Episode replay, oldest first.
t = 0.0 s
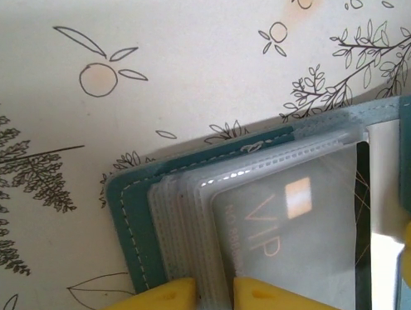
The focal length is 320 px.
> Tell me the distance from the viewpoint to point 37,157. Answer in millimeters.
Measured from the camera, point 37,157 is 76mm away.
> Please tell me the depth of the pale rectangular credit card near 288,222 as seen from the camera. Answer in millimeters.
The camera depth at the pale rectangular credit card near 288,222 is 94mm.
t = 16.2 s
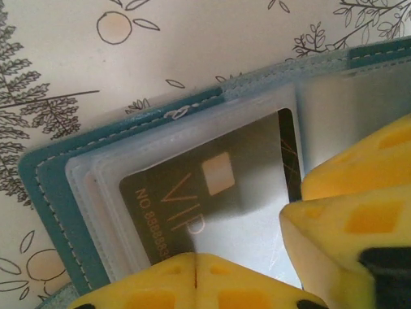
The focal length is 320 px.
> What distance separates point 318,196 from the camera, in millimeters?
The distance from the camera to point 318,196 is 96mm.
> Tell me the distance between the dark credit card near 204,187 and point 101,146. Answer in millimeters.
The direct distance between the dark credit card near 204,187 and point 101,146 works out to 31mm.
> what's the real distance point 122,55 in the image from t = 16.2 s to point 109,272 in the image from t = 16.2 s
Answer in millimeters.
In the real scene, point 122,55 in the image from t = 16.2 s and point 109,272 in the image from t = 16.2 s are separated by 59mm, point to point.
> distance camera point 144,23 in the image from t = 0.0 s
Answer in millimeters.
Point 144,23 in the image from t = 0.0 s sits 80mm from the camera.
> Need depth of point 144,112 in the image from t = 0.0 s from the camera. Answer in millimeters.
The estimated depth of point 144,112 in the image from t = 0.0 s from the camera is 84mm.
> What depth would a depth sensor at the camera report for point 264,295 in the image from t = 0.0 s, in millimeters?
Seen from the camera, point 264,295 in the image from t = 0.0 s lies at a depth of 76mm.
